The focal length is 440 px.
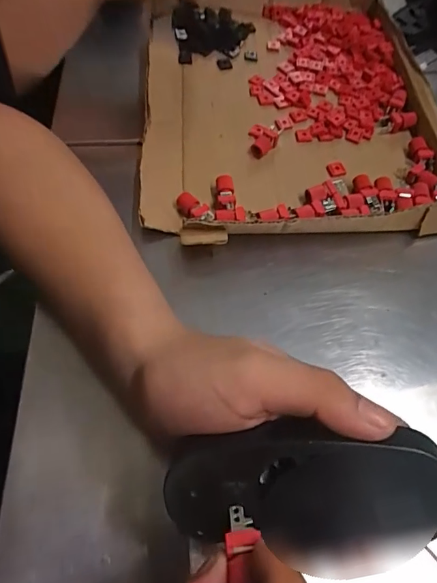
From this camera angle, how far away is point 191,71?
431 mm

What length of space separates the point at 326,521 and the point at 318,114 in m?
0.347

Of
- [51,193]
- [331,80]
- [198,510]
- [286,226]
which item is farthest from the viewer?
[331,80]

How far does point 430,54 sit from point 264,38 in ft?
0.655

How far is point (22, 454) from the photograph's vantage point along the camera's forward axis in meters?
0.268

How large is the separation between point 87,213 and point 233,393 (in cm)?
15.1

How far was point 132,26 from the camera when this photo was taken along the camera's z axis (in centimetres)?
56.5

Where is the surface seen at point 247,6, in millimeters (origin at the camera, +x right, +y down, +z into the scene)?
(33, -329, 483)

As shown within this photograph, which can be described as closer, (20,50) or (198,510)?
(198,510)

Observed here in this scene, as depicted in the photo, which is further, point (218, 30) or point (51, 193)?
point (218, 30)

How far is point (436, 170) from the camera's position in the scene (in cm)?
35.9

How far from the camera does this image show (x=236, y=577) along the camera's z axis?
0.168 meters

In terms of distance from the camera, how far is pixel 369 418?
0.169m

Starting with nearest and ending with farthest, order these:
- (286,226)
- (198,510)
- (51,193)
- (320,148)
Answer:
(198,510)
(51,193)
(286,226)
(320,148)

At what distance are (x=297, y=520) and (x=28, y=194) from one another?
0.811 ft

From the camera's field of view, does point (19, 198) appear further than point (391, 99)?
No

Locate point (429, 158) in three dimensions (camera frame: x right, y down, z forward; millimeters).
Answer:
(185, -116, 371)

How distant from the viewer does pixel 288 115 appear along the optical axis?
1.326ft

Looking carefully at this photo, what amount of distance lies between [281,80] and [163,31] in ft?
0.453

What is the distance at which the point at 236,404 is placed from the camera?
17.5 cm

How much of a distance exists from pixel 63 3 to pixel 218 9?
0.170 meters

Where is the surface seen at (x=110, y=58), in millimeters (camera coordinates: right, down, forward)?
(-158, -340, 620)

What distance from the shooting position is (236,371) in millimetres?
174
